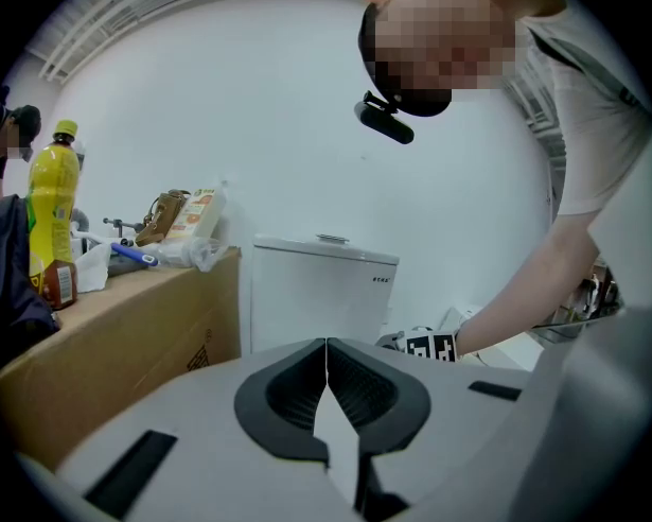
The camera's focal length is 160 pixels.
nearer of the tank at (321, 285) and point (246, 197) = tank at (321, 285)
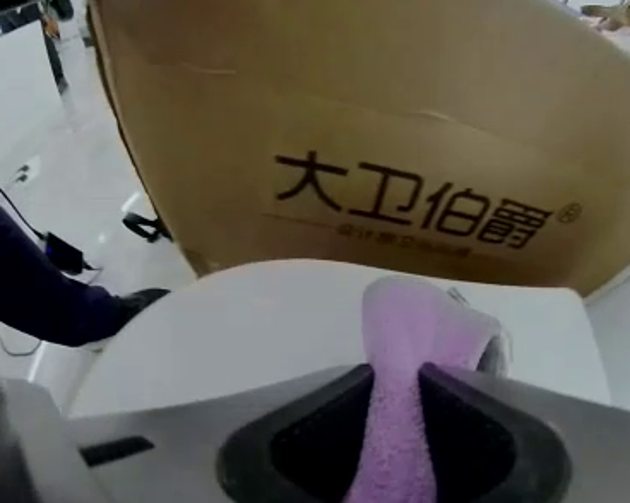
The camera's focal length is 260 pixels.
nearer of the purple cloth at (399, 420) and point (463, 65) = purple cloth at (399, 420)
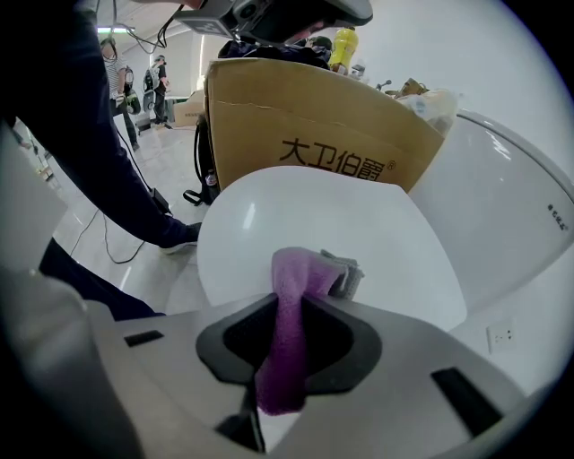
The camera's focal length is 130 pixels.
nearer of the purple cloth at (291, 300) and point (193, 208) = purple cloth at (291, 300)
